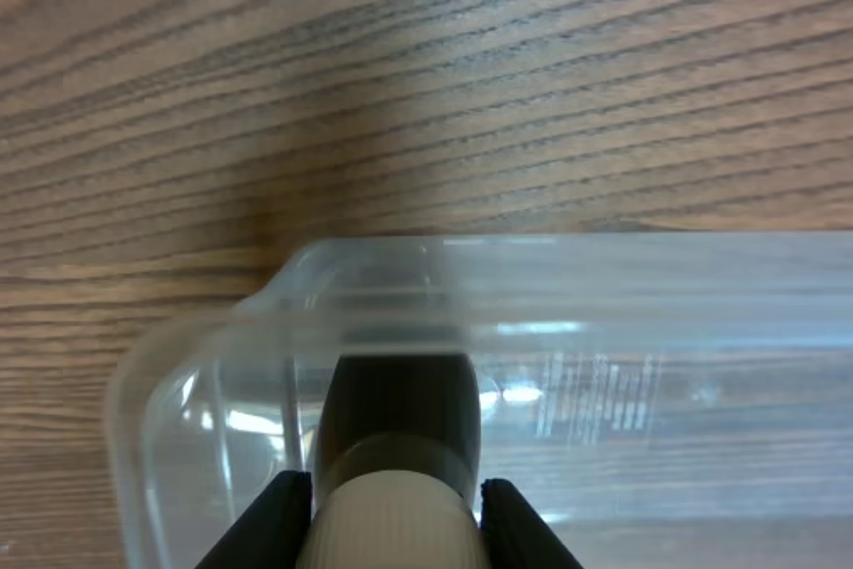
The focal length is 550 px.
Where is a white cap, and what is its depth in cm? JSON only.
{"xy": [395, 557], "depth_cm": 6.9}
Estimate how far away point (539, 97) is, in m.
0.166
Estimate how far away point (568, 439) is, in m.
0.205
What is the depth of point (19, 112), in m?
0.168
